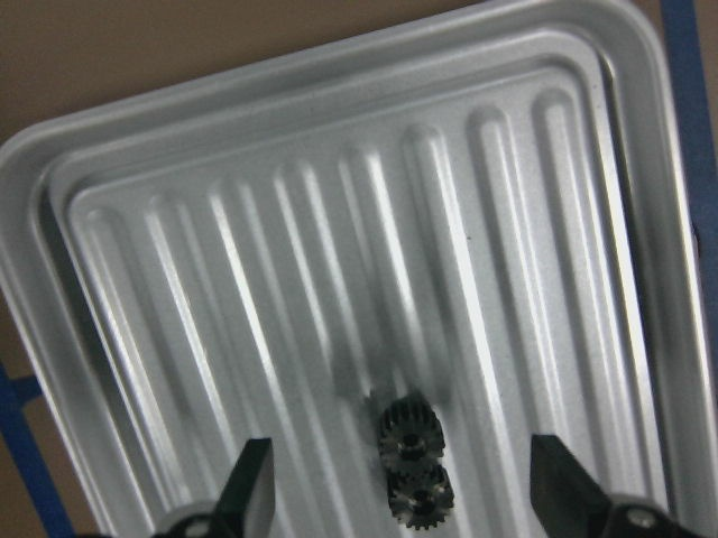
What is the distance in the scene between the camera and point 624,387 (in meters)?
0.176

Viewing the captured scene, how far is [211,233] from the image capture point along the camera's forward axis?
0.535 feet

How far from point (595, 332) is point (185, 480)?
0.147 m

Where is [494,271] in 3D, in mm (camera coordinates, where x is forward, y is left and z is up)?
(167, -43, -1)

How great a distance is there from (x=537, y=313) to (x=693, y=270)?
4.9 centimetres

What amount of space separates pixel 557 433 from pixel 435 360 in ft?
0.164

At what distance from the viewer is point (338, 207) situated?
162 mm

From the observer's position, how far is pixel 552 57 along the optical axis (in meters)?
0.155

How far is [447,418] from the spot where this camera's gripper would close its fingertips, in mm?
25

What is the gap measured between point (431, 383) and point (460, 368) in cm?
1.1

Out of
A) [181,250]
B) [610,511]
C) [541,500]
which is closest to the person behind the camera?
[610,511]

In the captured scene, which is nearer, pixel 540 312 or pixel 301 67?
pixel 301 67

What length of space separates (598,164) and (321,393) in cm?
11.5

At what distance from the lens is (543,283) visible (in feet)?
0.552

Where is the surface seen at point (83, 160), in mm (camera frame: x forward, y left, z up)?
(157, 84, 33)

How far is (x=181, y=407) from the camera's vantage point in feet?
0.570

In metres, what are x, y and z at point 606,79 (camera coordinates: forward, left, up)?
(0.156, -0.074, 0.057)

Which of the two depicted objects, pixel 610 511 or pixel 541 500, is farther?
pixel 541 500

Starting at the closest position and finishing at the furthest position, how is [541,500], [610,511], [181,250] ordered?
1. [610,511]
2. [541,500]
3. [181,250]

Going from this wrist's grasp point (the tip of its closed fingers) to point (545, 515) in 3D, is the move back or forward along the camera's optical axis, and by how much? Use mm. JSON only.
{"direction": "back", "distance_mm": 22}

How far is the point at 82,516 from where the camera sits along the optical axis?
0.182 metres

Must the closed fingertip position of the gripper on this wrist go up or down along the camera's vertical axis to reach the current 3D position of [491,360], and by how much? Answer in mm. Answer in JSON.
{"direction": "up", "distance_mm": 27}

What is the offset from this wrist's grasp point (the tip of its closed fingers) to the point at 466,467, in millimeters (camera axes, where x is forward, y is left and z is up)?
(20, -24, -11)

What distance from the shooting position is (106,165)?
158 mm

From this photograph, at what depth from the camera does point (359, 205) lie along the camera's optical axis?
6.39 inches

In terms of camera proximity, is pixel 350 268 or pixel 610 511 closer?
pixel 610 511

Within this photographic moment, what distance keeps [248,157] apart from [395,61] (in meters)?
0.052
